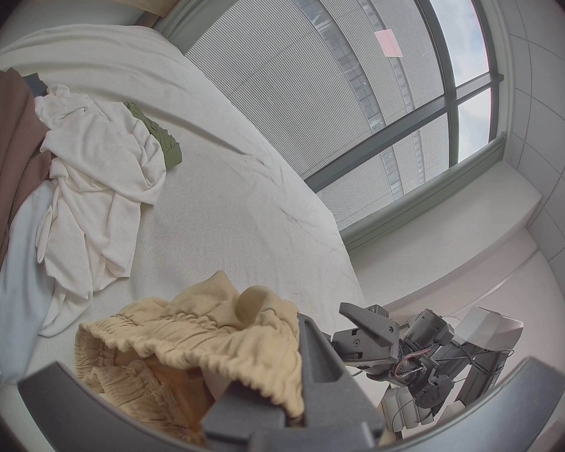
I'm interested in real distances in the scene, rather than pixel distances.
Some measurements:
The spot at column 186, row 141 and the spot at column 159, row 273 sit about 12.5 in from each other.
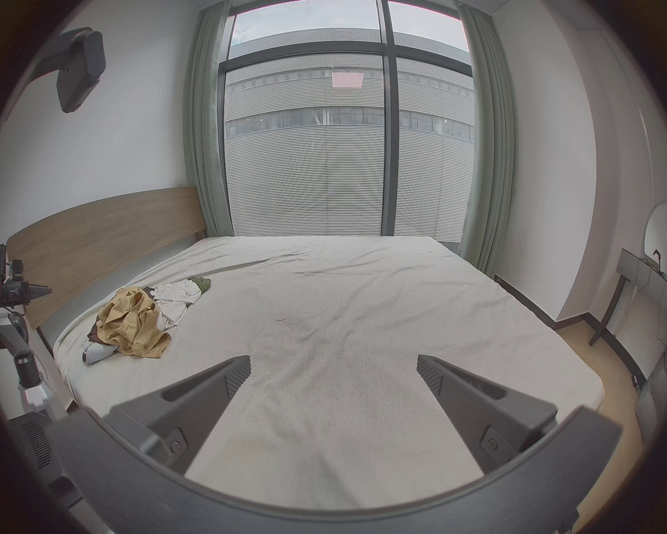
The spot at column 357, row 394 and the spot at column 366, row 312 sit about 10.4 in from each other.
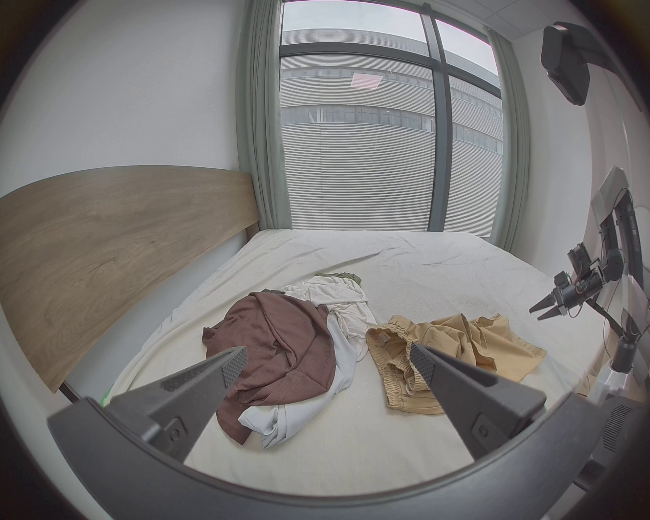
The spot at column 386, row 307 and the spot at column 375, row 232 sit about 36.4 in from each other.
